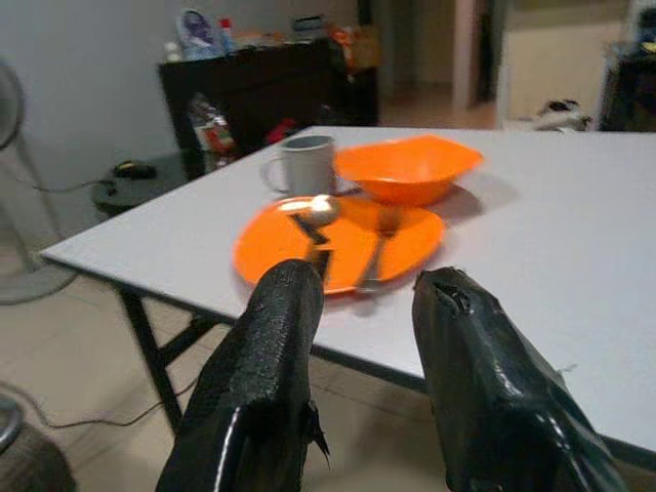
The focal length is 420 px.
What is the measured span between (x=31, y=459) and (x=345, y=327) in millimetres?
590

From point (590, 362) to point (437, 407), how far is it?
288mm

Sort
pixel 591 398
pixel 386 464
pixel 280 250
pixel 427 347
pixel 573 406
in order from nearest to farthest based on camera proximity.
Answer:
pixel 573 406 < pixel 427 347 < pixel 591 398 < pixel 280 250 < pixel 386 464

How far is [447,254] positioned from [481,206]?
135mm

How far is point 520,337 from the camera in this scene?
0.067 m

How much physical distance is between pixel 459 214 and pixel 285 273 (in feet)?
1.558

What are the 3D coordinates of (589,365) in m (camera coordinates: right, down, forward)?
(0.187, 0.087, 0.300)

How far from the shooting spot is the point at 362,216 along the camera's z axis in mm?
527

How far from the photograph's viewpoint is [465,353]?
0.068 meters

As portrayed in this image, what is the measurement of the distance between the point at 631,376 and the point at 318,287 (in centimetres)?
29.8

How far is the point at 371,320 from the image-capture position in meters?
0.367

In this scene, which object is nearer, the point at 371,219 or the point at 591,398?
the point at 591,398

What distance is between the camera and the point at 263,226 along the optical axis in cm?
52.3

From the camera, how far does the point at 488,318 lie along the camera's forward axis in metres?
0.070

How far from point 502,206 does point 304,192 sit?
267mm

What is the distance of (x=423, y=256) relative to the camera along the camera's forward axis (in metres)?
0.420

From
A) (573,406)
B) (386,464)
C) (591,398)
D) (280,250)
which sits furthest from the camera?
(386,464)

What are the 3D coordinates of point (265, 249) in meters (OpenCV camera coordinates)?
(-0.075, 0.005, 0.478)

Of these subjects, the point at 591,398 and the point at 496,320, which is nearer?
the point at 496,320

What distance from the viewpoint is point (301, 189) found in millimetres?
596

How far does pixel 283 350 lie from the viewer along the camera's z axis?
0.066m

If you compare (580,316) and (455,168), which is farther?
(455,168)

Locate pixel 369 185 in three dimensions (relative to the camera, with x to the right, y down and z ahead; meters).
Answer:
(0.046, -0.073, 0.510)
